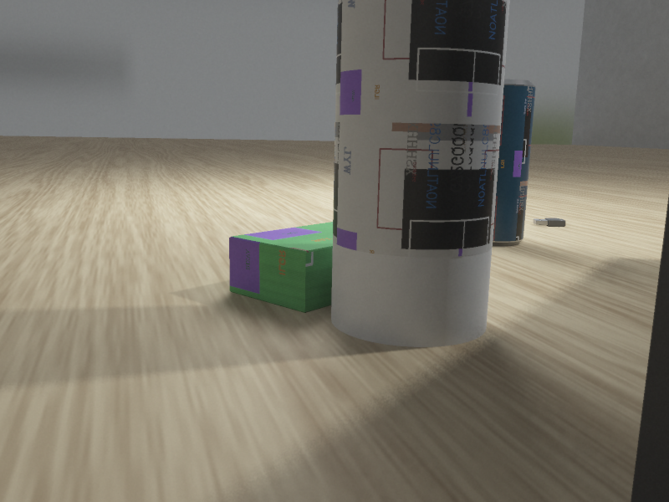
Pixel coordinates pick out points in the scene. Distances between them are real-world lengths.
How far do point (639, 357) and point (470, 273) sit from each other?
0.079 meters

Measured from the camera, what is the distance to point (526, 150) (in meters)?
0.508

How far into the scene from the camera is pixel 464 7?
248 millimetres

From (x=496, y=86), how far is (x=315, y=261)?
0.397ft

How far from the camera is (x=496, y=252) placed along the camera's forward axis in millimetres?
494

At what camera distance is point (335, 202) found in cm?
29.1

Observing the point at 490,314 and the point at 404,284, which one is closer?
the point at 404,284

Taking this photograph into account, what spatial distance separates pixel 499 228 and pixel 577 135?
5.536m

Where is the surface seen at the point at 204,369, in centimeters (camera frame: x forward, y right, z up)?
(24.3, -5.0, -4.6)

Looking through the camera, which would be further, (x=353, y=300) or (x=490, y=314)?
(x=490, y=314)

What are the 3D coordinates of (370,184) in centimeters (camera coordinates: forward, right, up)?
(26.7, 1.5, 2.8)

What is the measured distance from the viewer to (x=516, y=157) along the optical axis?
0.503m

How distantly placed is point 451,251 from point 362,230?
0.128ft

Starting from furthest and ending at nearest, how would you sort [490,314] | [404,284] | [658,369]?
[490,314]
[404,284]
[658,369]

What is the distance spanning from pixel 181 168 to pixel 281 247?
1.111 meters

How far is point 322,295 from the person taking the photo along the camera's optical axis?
1.073 ft

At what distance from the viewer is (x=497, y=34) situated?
0.854ft

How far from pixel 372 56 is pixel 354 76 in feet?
0.042

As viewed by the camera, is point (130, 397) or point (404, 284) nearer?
point (130, 397)

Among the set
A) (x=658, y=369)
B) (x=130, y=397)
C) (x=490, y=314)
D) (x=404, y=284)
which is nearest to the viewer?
(x=658, y=369)

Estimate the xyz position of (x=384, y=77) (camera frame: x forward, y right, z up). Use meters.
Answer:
(0.256, 0.020, 0.071)

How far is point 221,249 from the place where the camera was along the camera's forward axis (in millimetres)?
480

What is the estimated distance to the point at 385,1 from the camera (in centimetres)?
25.1
